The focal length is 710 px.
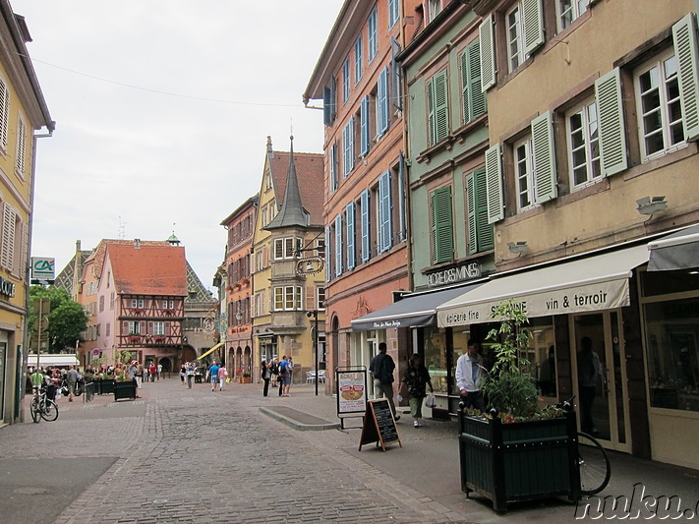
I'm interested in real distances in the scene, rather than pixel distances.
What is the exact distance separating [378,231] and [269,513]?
49.6 feet

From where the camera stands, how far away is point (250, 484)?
9385 millimetres

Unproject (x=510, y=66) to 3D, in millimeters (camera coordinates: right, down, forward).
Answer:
(3068, -3722, 13445)

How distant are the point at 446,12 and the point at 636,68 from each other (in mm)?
7513

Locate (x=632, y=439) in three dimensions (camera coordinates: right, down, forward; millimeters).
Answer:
(4076, 2561, 10150)

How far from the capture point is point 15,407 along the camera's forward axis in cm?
2039

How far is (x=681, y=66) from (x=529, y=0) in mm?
4491

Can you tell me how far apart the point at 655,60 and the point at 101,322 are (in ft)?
254

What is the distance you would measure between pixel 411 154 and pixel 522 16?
21.1 ft

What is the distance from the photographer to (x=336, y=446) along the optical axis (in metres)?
13.0

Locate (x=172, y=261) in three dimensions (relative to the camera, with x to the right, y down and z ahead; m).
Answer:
(-19.57, -0.11, 78.70)

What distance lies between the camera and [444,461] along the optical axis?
1060 centimetres

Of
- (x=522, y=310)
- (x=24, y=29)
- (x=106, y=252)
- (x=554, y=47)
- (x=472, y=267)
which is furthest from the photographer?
(x=106, y=252)

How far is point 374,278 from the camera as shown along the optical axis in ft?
73.3

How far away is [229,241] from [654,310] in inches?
2204

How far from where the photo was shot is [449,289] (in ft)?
51.8

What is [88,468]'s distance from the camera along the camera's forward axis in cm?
1120

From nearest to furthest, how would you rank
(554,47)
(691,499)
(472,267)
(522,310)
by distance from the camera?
1. (691,499)
2. (522,310)
3. (554,47)
4. (472,267)

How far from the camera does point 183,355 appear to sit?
255ft

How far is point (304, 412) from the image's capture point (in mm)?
20331

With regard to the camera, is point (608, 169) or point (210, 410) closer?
point (608, 169)
